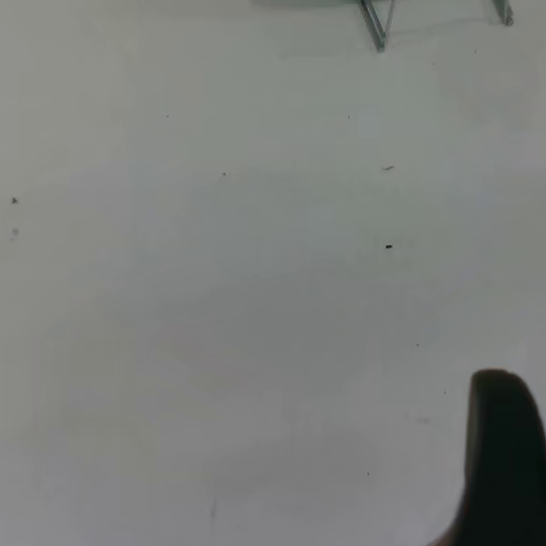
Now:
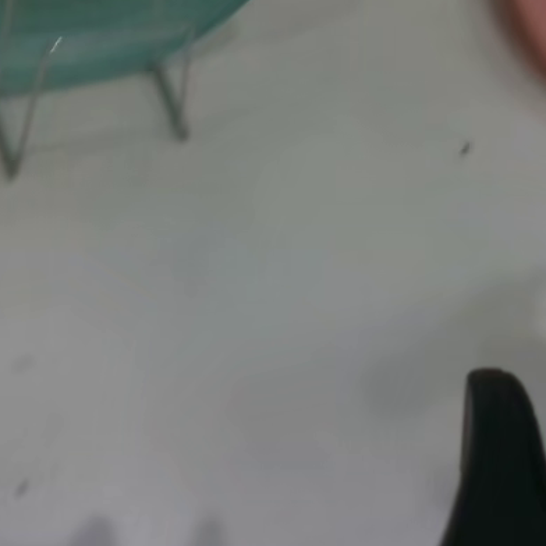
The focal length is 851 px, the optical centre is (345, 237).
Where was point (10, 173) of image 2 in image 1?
[378, 48]
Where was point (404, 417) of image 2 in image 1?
out of view
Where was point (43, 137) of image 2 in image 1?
[402, 26]
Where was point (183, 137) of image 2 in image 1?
[507, 26]
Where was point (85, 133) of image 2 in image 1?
[432, 23]
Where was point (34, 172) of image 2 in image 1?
[394, 48]
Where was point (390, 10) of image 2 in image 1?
out of view
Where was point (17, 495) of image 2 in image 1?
[379, 260]
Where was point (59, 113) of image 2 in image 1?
[413, 10]
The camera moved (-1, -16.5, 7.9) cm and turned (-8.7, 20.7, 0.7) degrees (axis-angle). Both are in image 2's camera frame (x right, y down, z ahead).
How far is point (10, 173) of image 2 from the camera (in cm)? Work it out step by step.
In image 1: (378, 48)
Lens distortion: small
Without the rotation = (378, 48) rotated by (8.7, -20.7, -0.7) degrees = (50, -108)
Disparity in y = -108 − 173 = -281 px
Pixels from centre = -108 − 237 = -345 px
Depth = (focal length × move down − pixels from centre × move ahead) ÷ disparity = (851 × (-16.5) − (-345) × 7.9) ÷ (-281) = (-14041.5 − (-2725.5)) ÷ (-281) = -11316 ÷ (-281) = 40.3 cm
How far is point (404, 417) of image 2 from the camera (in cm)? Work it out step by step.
In image 1: out of view, so can't triangulate
Depth ≈ 43.0 cm
